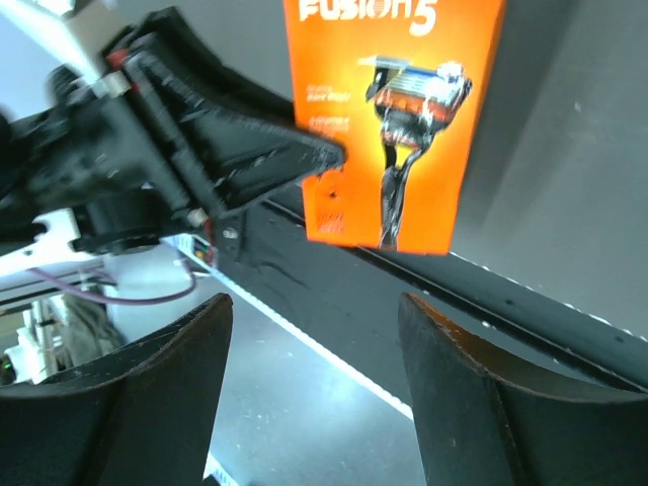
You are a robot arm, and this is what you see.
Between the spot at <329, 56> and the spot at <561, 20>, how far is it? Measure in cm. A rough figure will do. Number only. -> 15
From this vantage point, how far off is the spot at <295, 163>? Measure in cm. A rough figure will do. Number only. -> 24
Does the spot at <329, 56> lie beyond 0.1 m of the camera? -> yes
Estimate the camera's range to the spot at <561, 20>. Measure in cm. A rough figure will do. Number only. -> 23
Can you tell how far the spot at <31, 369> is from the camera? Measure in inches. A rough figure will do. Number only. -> 46
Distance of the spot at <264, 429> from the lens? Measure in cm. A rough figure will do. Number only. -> 53
